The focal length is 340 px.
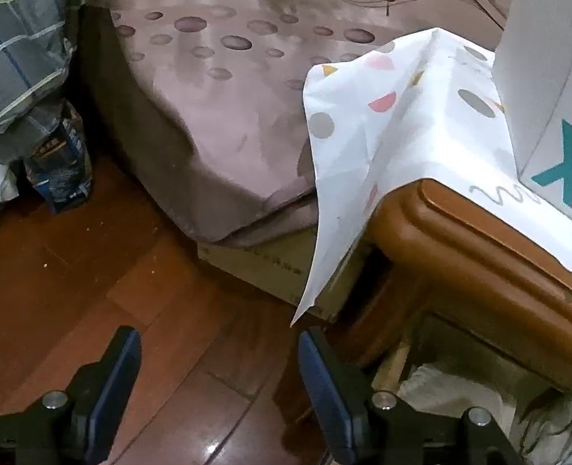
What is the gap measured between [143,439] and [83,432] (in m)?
0.499

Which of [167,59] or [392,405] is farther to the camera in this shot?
[167,59]

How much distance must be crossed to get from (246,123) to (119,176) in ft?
1.583

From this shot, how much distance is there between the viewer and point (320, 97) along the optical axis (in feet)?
1.305

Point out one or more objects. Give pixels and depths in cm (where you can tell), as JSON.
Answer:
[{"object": "open drawer", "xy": [503, 413]}, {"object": "wooden floor", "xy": [13, 302], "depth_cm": 52.9}]

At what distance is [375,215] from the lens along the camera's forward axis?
14.8 cm

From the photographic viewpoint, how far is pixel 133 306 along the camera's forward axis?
1.908ft

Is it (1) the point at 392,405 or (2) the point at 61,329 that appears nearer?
(1) the point at 392,405

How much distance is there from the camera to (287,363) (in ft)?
1.839

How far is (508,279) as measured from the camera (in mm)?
120

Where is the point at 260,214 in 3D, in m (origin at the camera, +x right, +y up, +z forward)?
(-0.034, 0.025, 0.472)

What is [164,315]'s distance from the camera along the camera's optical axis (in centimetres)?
58.1

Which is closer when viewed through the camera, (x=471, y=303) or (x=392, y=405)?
(x=392, y=405)

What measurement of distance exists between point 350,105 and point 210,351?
442 mm

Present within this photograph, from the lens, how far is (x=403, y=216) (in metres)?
0.136

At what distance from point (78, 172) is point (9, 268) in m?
0.280

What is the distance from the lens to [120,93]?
23.19 inches

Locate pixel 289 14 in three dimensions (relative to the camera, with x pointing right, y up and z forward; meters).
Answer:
(0.019, 0.299, 0.407)
